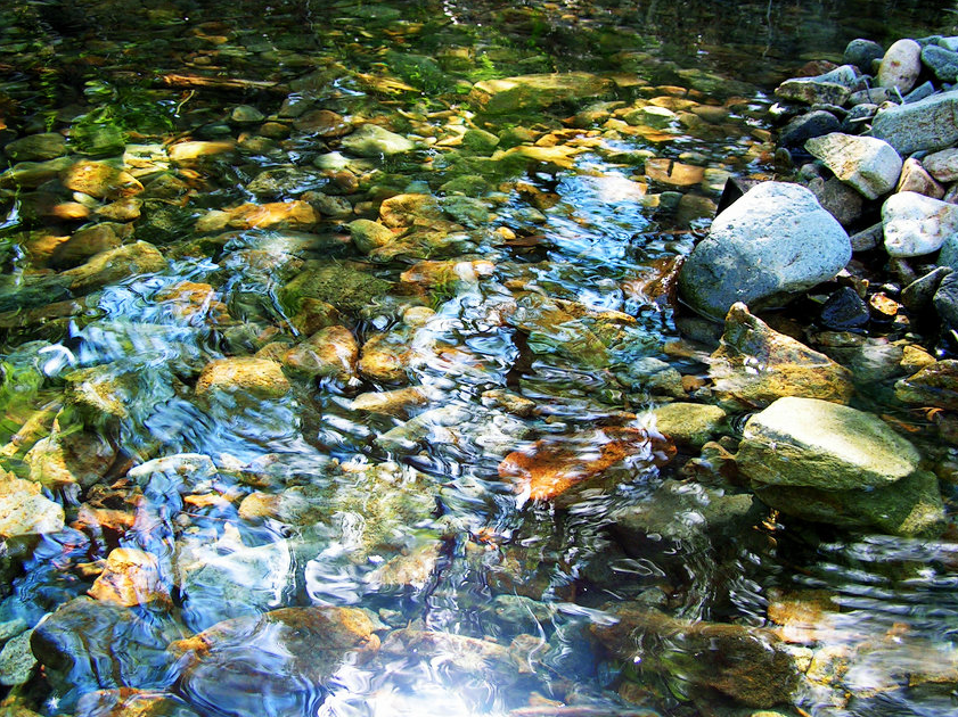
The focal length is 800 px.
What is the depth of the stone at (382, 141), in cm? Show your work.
Edge pixels: (345, 136), (413, 150)
Physical size ≈ 29.6 cm
Apparent size = √((413 - 345)² + (150 - 136)²) = 69 px
Depth = focal length · physical size / apparent size = 800 · 29.6 / 69 = 343.2 cm
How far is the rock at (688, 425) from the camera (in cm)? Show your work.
Edge pixels: (650, 424), (725, 424)
Physical size ≈ 19.2 cm
Apparent size = 725 - 650 = 75 px
Depth = focal length · physical size / apparent size = 800 · 19.2 / 75 = 204.8 cm
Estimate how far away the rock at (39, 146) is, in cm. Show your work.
Edge pixels: (6, 152), (65, 143)
Physical size ≈ 24.0 cm
Apparent size = √((65 - 6)² + (152 - 143)²) = 60 px
Depth = focal length · physical size / apparent size = 800 · 24.0 / 60 = 320.0 cm
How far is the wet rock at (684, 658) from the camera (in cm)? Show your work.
Edge pixels: (595, 624), (791, 696)
Physical size ≈ 39.1 cm
Apparent size = √((791 - 595)² + (696 - 624)²) = 209 px
Depth = focal length · physical size / apparent size = 800 · 39.1 / 209 = 149.7 cm
